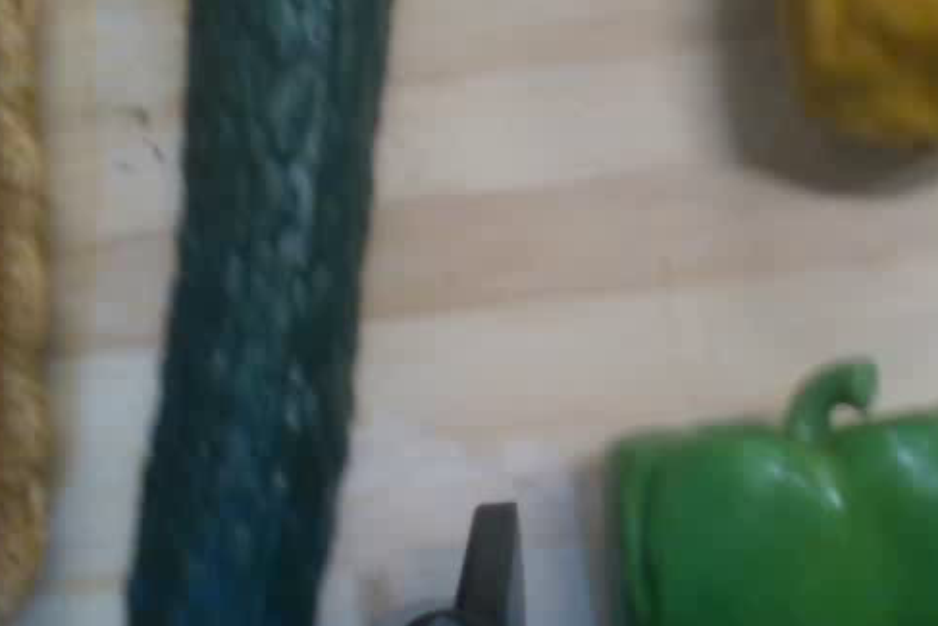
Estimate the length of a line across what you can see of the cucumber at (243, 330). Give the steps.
True size ≈ 3.3 cm
Opposite edges: (167, 323), (357, 342)
Size in the image = √((357 - 167)² + (342 - 323)²) = 191 px
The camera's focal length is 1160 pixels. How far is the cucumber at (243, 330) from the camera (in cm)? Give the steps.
Distance = focal length × true size / size in the image = 1160 × 3.3 / 191 = 20.0 cm
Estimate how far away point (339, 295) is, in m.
0.208
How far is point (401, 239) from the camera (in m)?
0.238
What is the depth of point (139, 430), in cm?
23.9
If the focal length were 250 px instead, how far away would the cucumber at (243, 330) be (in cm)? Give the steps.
Distance = focal length × true size / size in the image = 250 × 3.3 / 191 = 4.3 cm
